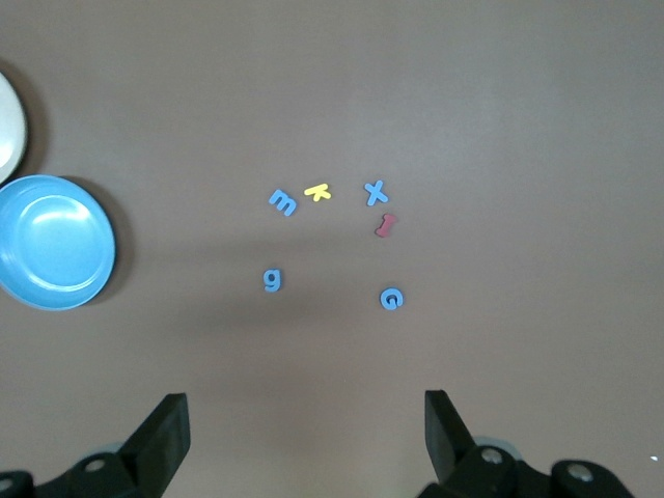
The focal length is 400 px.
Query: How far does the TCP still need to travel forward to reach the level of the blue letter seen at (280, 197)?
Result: Approximately 42.2cm.
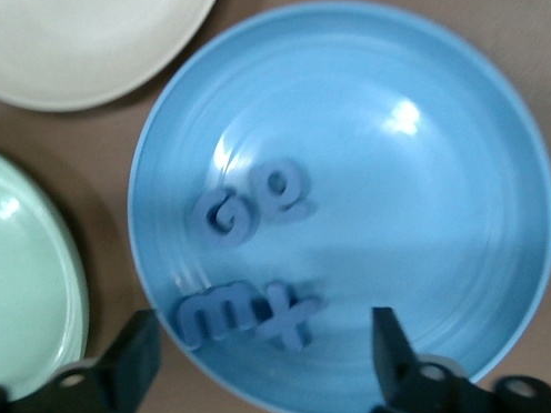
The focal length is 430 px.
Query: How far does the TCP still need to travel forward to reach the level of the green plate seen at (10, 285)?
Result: Approximately 9.5cm.
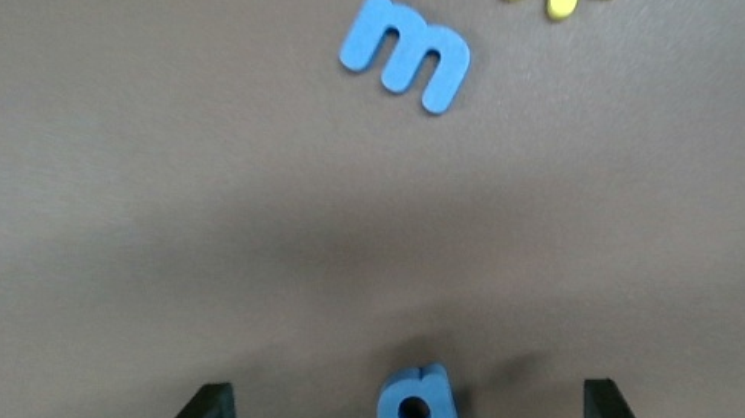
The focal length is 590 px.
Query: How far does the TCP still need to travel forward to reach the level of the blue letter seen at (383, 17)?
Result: Approximately 2.3cm.
